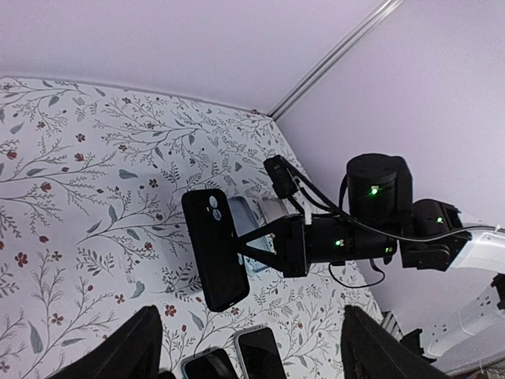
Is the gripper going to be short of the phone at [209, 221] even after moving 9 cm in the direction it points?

Yep.

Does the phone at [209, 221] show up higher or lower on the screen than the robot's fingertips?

In the picture, the phone at [209, 221] appears higher than the robot's fingertips.

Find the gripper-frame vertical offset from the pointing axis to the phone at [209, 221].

Move the gripper 3.8 in down.

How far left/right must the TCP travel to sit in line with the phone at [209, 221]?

Close to 2.1 in to the left.

